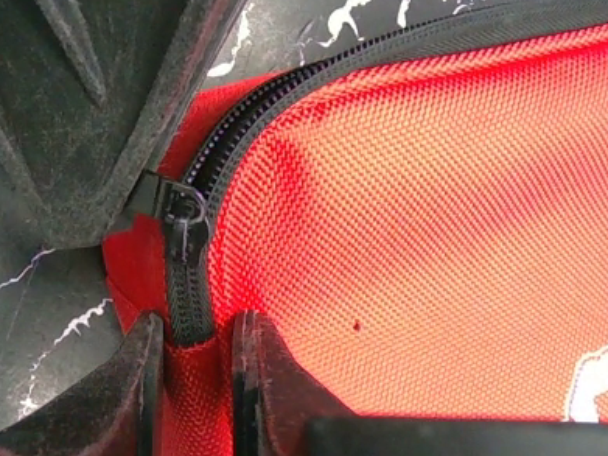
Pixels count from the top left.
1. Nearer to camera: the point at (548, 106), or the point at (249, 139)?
The point at (249, 139).
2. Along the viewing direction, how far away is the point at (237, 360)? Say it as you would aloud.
Eleven centimetres.
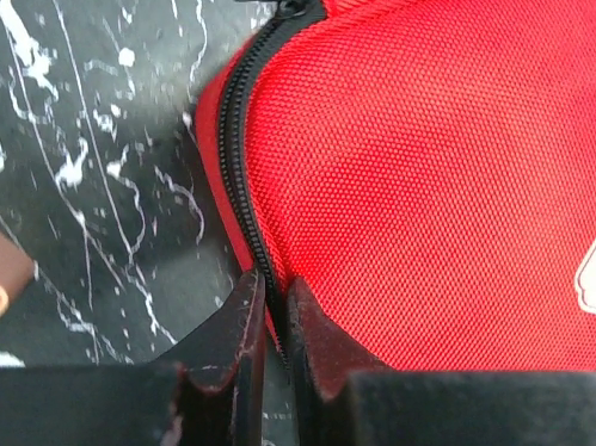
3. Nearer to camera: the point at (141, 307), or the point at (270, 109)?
The point at (270, 109).
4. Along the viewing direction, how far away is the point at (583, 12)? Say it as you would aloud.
Seventeen centimetres.
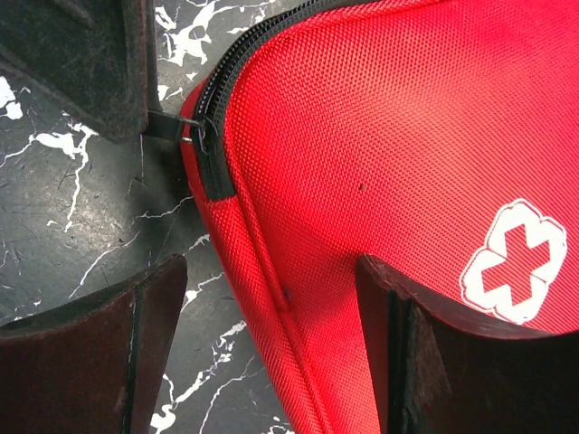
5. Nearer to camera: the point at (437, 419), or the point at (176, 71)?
The point at (437, 419).
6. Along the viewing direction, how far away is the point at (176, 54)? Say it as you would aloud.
Nineteen centimetres.
